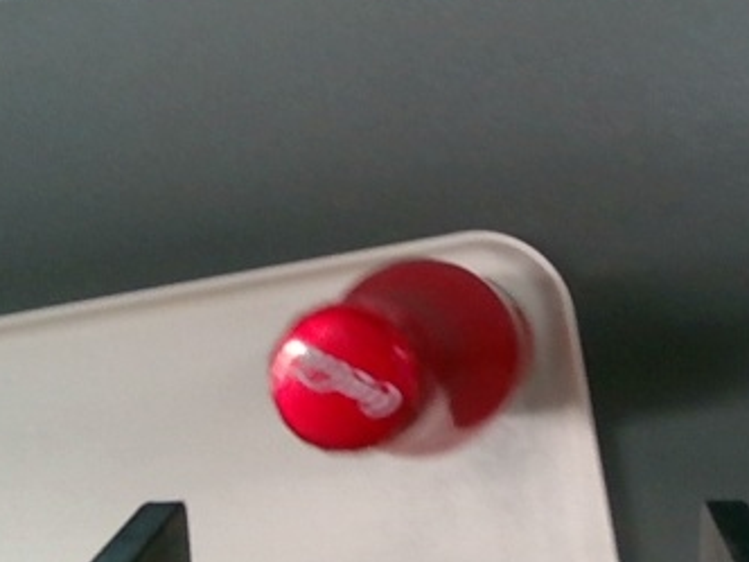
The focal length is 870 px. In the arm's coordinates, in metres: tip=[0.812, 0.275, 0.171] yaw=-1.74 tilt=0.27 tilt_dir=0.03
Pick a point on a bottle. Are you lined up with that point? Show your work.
Bottle: at (402, 366)
Where the gripper would land: (494, 424)
Error right in the picture ≈ -0.007 m
Error up in the picture ≈ 0.027 m
Picture right, in the arm's axes = (cos(yaw), sin(yaw)) = (cos(-1.74), sin(-1.74)) = (-0.168, -0.986)
Picture up, in the arm's axes = (-sin(yaw), cos(yaw)) = (0.986, -0.168)
Move = error right × picture right + error up × picture up = -0.007 × (-0.168, -0.986) + 0.027 × (0.986, -0.168) = (0.028, 0.002) m
New position = tip + move = (0.812, 0.275) + (0.028, 0.002) = (0.840, 0.277) m
Distance to move = √(0.028² + 0.002²) = 0.028 m
Lined up (within 0.02 m)? 0.028 ≥ 0.02, so no
